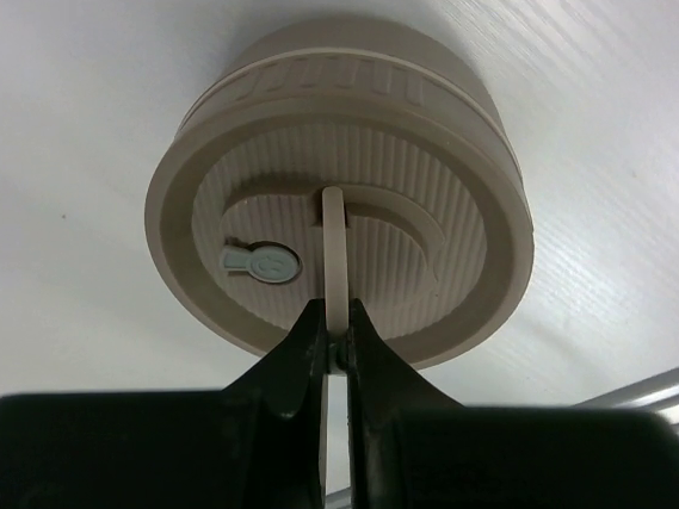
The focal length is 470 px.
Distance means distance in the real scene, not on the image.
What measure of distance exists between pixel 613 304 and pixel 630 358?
1.92 inches

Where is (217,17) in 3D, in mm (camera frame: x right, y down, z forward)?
(-40, -77, 150)

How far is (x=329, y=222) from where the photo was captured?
0.124 meters

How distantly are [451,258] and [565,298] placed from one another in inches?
4.53

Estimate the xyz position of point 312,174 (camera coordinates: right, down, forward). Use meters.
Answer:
(-0.007, -0.021, 0.125)

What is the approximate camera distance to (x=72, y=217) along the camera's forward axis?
0.729 ft

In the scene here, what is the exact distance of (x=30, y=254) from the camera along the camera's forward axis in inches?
9.67

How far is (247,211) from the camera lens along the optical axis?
135 mm

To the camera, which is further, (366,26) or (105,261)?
(105,261)

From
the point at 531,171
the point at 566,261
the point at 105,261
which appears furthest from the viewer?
the point at 105,261

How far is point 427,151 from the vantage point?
0.115 metres

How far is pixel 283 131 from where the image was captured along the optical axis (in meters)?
0.117

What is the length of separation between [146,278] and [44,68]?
0.114m

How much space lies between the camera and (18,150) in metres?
0.197

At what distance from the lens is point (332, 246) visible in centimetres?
12.3

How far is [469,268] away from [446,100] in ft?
0.165

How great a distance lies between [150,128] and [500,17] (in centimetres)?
13.2

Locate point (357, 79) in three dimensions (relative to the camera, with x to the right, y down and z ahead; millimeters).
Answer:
(4, -42, 111)

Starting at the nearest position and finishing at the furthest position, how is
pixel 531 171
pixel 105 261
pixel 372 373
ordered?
pixel 372 373 < pixel 531 171 < pixel 105 261

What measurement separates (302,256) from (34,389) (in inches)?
13.11

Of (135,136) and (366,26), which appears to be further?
(135,136)

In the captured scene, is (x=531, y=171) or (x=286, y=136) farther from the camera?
(x=531, y=171)

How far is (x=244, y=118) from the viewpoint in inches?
4.43
